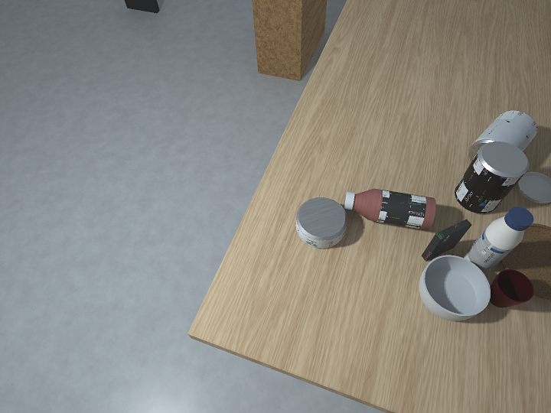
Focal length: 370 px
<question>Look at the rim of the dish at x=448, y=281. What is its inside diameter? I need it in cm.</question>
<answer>about 8.8 cm</answer>
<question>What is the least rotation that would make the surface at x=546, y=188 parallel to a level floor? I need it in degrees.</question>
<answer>about 0°</answer>
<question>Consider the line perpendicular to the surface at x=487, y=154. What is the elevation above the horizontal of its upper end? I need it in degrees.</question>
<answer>about 90°</answer>
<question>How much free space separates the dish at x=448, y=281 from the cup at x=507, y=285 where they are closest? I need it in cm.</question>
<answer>about 0.5 cm</answer>
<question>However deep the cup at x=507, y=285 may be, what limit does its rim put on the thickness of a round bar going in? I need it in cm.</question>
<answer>about 4.6 cm</answer>
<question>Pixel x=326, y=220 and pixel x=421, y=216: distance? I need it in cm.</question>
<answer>about 15.1 cm</answer>
